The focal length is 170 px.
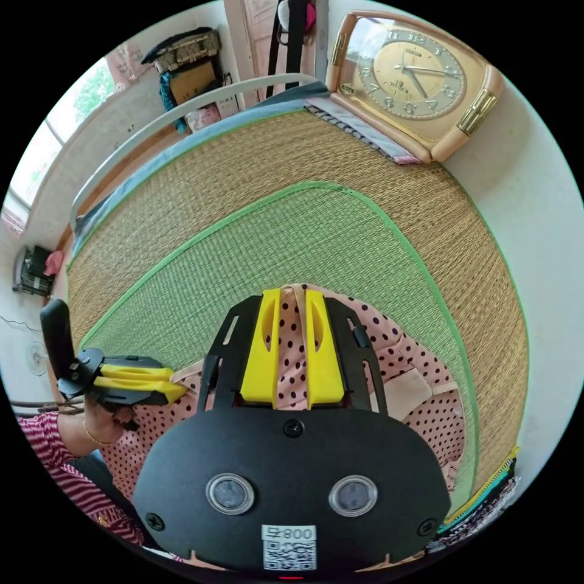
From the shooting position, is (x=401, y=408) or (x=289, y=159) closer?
(x=401, y=408)

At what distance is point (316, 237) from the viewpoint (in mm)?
230

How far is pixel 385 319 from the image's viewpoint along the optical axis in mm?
185

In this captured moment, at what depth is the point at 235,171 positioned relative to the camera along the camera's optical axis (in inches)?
10.34

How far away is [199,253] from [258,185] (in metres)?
0.149

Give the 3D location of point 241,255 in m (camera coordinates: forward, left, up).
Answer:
(0.231, 0.076, 0.060)

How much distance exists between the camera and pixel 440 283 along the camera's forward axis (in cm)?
21.1

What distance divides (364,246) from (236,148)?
34.3cm

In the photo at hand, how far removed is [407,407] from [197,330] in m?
0.303

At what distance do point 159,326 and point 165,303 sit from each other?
37 mm

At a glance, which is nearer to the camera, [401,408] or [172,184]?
[401,408]

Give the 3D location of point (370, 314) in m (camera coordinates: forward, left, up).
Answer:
(0.187, -0.087, -0.018)

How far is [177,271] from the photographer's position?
0.232 m

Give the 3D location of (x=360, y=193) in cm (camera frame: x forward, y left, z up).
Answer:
(24.1, -10.7, 17.3)

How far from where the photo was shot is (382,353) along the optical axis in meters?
0.183

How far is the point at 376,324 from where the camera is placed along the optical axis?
185 mm

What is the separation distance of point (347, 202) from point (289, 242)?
116 mm

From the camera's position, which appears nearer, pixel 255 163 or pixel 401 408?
pixel 401 408

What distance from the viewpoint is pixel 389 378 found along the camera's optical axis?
0.185 metres

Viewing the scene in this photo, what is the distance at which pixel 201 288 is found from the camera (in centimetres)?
22.6

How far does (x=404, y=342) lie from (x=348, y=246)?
0.474 ft
